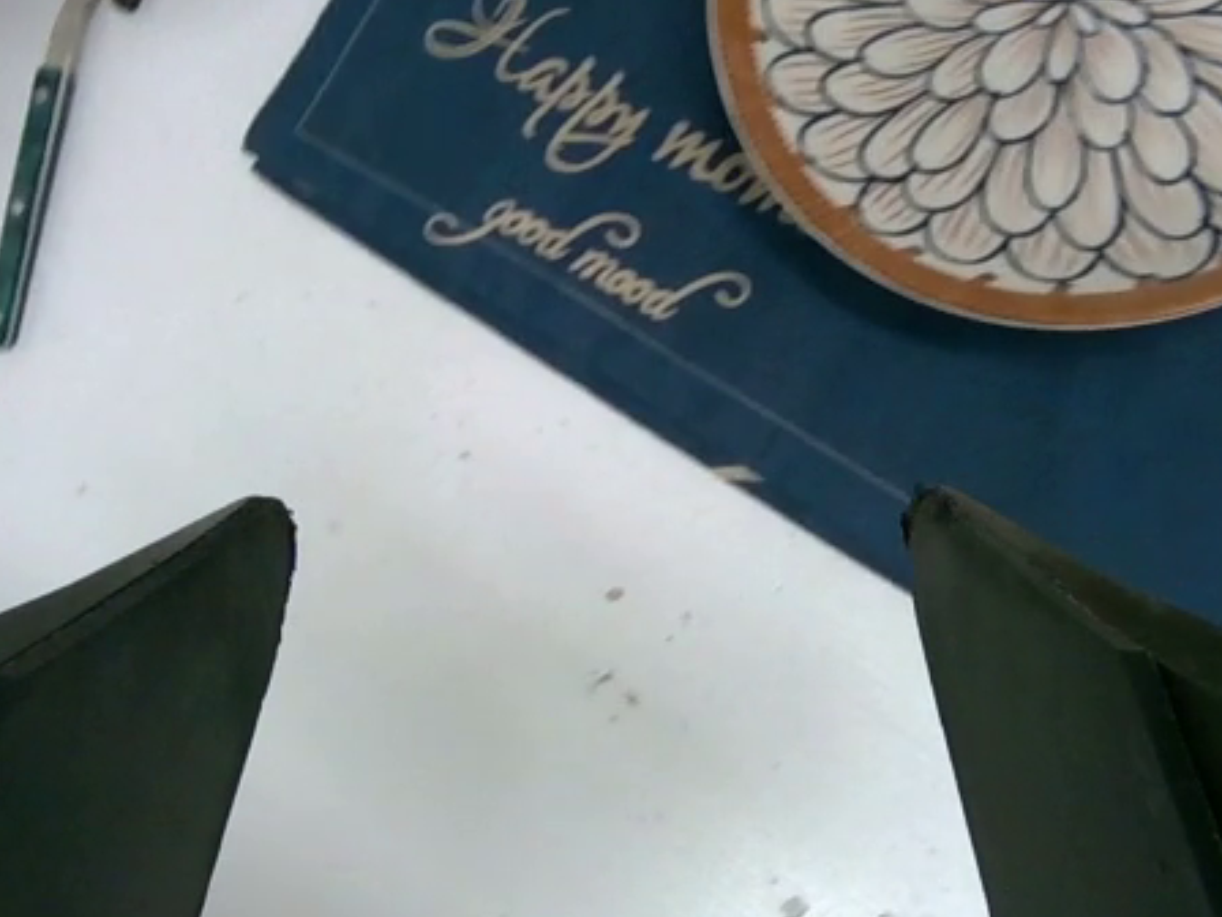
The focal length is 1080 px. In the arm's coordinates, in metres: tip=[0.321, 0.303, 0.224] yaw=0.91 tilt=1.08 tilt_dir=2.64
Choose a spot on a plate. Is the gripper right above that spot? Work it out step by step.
Plate: pixel (1106, 12)
Going straight down, the gripper lands at: (800, 545)
Offset right in the image ~ 0.098 m
Offset up in the image ~ 0.152 m
Image right, in the arm's axes = (cos(yaw), sin(yaw)) = (cos(0.91), sin(0.91)) = (0.614, 0.790)
Image up, in the arm's axes = (-sin(yaw), cos(yaw)) = (-0.790, 0.614)
Move = offset right * image right + offset up * image up = 0.098 * (0.614, 0.790) + 0.152 * (-0.790, 0.614) = (-0.060, 0.171) m
Goal = tip + move = (0.321, 0.303) + (-0.060, 0.171) = (0.261, 0.474) m
Distance to move = sqrt((-0.060)**2 + 0.171**2) = 0.181 m
Lined up (within 0.02 m)? 0.181 >= 0.02, so no
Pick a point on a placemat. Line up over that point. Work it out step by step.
Placemat: pixel (500, 107)
Going straight down, the gripper lands at: (800, 545)
Offset right in the image ~ -0.097 m
Offset up in the image ~ 0.153 m
Image right, in the arm's axes = (cos(yaw), sin(yaw)) = (cos(0.91), sin(0.91)) = (0.614, 0.790)
Image up, in the arm's axes = (-sin(yaw), cos(yaw)) = (-0.790, 0.614)
Move = offset right * image right + offset up * image up = -0.097 * (0.614, 0.790) + 0.153 * (-0.790, 0.614) = (-0.180, 0.017) m
Goal = tip + move = (0.321, 0.303) + (-0.180, 0.017) = (0.141, 0.320) m
Distance to move = sqrt((-0.180)**2 + 0.017**2) = 0.181 m
Lined up already (within 0.02 m)? 0.181 >= 0.02, so no
